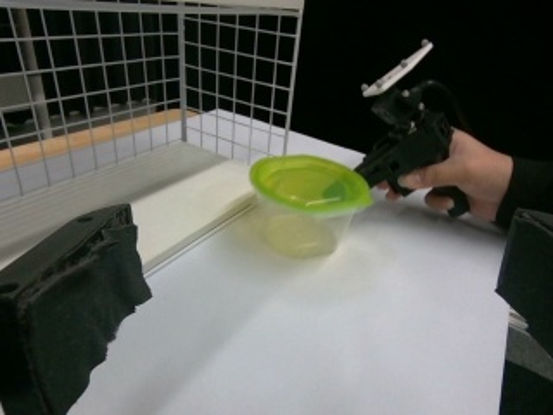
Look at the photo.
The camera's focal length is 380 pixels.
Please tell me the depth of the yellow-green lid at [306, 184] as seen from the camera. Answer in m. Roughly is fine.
approx. 0.37 m

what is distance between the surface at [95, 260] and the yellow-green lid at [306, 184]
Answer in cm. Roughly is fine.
approx. 31 cm

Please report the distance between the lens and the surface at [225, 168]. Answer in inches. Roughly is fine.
approx. 17 in

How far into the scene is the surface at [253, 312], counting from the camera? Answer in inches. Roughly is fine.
approx. 11 in

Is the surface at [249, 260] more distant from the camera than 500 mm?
no

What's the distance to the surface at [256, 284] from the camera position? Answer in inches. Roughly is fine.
approx. 12 in

